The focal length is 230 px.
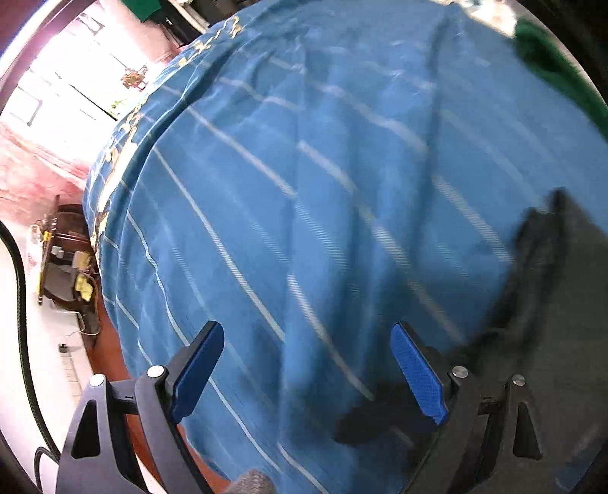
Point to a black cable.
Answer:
[19,304]

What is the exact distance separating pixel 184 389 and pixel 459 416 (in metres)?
0.09

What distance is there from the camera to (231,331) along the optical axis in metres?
0.15

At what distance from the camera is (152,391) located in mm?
53

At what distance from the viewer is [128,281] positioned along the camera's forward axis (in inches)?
7.83

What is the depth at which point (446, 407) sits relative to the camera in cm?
5.1

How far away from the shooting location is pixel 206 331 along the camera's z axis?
94mm

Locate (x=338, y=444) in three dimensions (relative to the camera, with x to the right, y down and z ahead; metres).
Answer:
(0.024, 0.125, 0.111)

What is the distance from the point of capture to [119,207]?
9.14 inches

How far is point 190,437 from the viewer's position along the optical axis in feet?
0.47

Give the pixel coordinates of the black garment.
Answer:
(539,322)

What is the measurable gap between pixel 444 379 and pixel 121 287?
289 millimetres

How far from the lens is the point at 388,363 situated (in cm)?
11.8

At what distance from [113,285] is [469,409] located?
0.34 metres

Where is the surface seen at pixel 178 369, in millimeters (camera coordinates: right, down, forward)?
(-45, 43, 69)

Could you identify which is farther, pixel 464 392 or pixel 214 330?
pixel 214 330

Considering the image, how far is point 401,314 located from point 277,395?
0.306 ft

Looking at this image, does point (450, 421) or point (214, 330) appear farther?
point (214, 330)

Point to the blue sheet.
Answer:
[304, 171]
